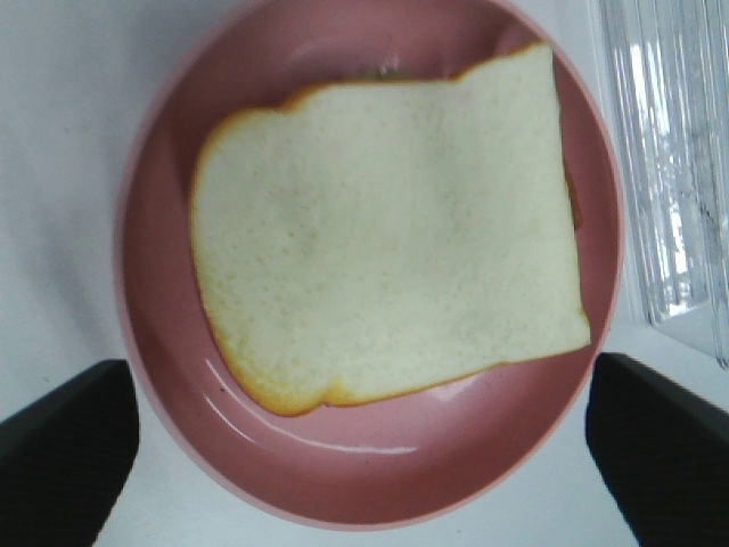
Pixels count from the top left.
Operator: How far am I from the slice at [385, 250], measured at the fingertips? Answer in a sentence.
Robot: The distance separating the slice at [385, 250] from the fingertips is 8.6 cm.
